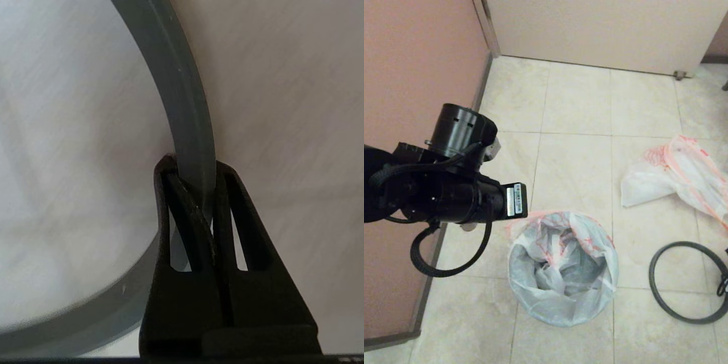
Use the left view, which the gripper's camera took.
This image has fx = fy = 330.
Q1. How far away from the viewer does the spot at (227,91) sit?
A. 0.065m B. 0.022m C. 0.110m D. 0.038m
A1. C

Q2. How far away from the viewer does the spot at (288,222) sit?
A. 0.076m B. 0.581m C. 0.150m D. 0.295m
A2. C

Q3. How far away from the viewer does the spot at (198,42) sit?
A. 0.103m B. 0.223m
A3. A

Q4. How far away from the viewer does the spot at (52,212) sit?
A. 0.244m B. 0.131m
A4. B

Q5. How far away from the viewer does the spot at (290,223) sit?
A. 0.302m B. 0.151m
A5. B

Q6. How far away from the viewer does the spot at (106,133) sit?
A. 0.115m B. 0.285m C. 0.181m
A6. A

